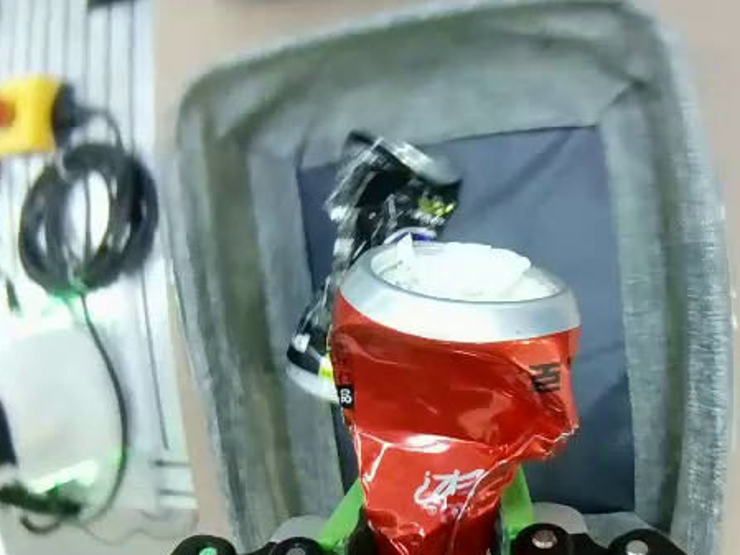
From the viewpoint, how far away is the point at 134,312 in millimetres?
506

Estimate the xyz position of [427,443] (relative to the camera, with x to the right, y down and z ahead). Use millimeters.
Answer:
(11, 32, 111)

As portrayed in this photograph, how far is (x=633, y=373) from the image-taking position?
0.27m

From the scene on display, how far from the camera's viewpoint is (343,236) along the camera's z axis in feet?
0.88

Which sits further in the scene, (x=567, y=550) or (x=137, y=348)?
(x=137, y=348)

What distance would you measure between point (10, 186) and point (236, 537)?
47.1 cm

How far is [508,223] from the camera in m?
0.29

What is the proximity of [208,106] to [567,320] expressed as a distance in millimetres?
212

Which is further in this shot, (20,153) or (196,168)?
(20,153)

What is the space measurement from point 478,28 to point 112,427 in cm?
45.5

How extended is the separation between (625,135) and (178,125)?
0.21m

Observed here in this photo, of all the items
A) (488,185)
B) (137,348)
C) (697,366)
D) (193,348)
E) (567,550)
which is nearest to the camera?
(567,550)

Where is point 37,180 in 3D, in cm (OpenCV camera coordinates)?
(-32.8, -10.0, 51.9)

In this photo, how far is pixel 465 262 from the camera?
12.3cm

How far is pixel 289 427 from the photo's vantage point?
31.4 centimetres

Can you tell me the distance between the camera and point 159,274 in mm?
505

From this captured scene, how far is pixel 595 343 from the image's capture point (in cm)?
27.7

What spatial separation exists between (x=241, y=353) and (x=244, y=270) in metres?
0.04

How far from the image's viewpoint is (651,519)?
10.23 inches

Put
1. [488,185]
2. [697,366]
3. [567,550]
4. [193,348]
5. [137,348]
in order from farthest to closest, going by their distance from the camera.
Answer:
1. [137,348]
2. [488,185]
3. [193,348]
4. [697,366]
5. [567,550]

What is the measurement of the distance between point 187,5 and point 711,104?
314mm

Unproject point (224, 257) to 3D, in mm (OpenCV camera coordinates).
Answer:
(-69, -10, 276)
